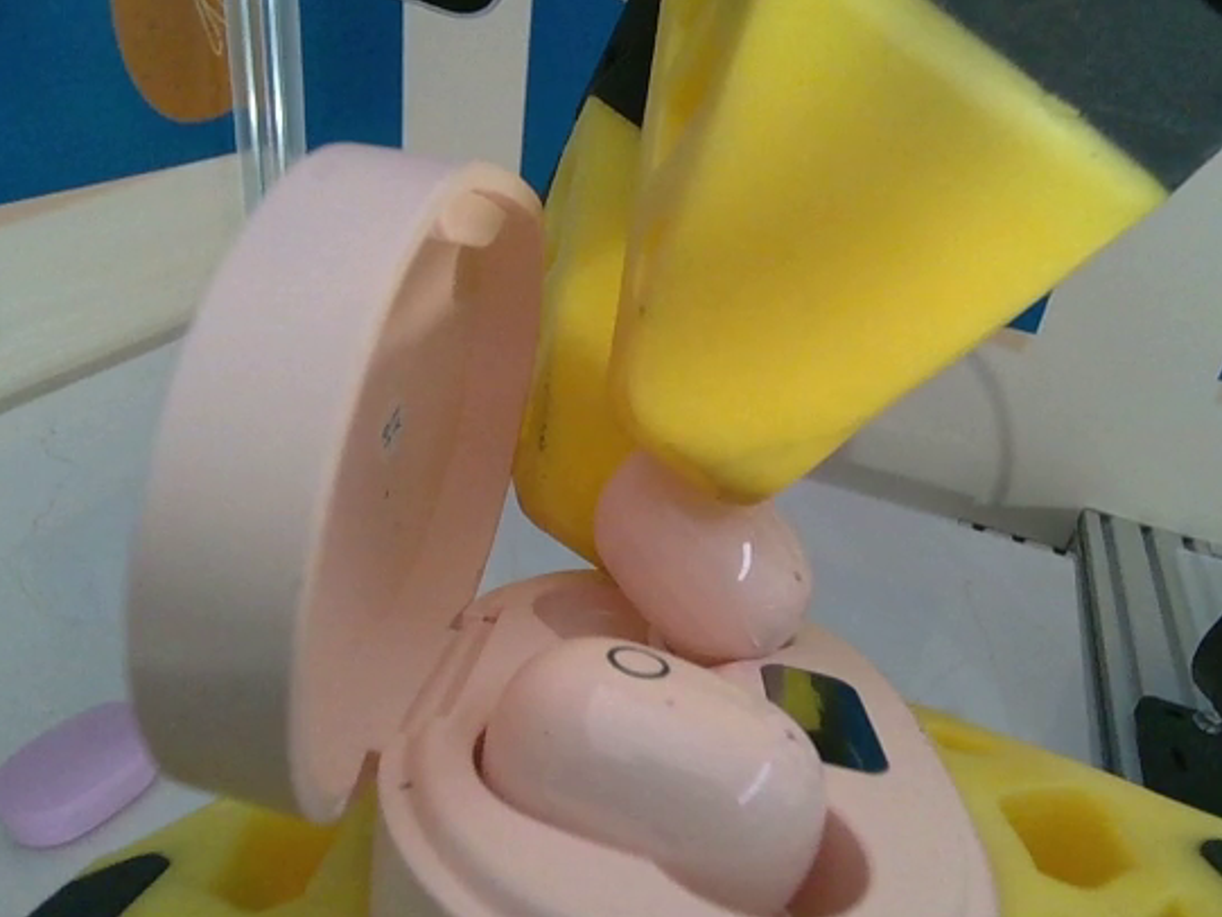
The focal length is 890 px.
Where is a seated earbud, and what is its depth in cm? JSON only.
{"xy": [656, 753], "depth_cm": 5.3}
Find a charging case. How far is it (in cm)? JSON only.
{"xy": [690, 888], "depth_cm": 5.0}
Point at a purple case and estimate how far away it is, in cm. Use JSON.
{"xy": [68, 771], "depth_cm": 34.2}
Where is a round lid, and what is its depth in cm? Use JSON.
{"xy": [328, 493], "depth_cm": 4.9}
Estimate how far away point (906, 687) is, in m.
0.483
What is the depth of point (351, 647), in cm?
6.2
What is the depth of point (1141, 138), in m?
0.062
